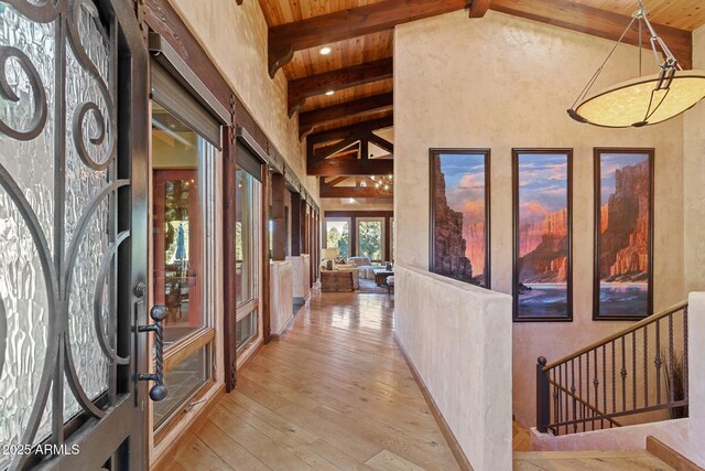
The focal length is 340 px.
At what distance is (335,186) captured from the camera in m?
12.6

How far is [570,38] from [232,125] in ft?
14.5

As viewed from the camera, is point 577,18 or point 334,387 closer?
point 334,387

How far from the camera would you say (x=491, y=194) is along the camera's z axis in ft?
14.2

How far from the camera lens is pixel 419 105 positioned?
14.1 feet

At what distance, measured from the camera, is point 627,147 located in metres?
4.36

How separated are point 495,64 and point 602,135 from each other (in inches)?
64.1

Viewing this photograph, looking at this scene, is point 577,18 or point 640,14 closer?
point 640,14

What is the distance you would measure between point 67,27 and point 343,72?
517 centimetres

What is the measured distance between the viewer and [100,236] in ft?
2.97

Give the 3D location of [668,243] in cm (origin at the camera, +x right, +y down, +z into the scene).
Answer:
(398, 10, 434)

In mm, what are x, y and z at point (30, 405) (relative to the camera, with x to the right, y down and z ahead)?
(-650, 342, 692)

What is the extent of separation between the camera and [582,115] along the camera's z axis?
9.16 ft

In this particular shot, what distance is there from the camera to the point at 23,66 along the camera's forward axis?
0.64m

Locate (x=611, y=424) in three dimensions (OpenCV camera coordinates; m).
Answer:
(2.87, 2.09, 3.80)

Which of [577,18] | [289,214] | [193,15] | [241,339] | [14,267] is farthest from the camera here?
[289,214]

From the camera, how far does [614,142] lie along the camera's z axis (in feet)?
14.3

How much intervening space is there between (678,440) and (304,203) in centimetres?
706

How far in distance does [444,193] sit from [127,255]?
150 inches

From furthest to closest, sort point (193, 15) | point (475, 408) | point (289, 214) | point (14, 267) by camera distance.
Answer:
point (289, 214) > point (193, 15) > point (475, 408) > point (14, 267)

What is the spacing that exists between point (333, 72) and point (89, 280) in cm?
534

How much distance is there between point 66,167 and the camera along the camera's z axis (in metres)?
0.79

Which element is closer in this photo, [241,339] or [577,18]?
[241,339]
